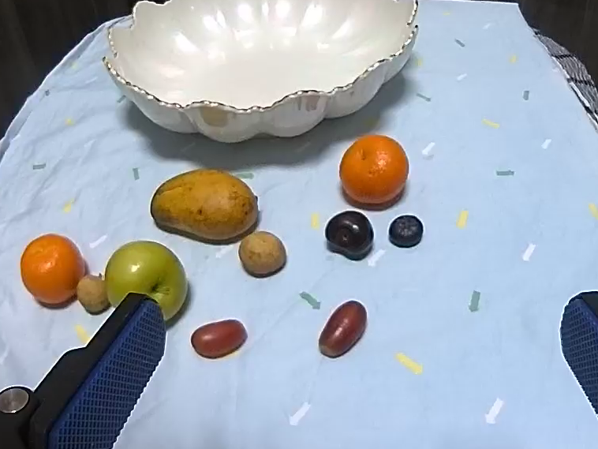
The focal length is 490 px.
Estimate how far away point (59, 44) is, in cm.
63.0
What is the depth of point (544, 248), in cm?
29.2
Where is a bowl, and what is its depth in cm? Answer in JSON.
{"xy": [238, 57], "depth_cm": 47.7}
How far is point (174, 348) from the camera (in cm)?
24.1
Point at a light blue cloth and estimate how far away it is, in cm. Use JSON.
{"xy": [457, 385], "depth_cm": 22.5}
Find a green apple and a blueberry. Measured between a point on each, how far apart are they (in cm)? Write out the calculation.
Green apple: at (142, 267), depth ≈ 23.5 cm
Blueberry: at (348, 232), depth ≈ 28.6 cm
Gap across the image ≈ 10.9 cm
Depth gap = 28.6 - 23.5 = 5.1 cm
Total distance = √(gap across the image² + depth gap²) = √(10.9² + 5.1²) = 12.0 cm
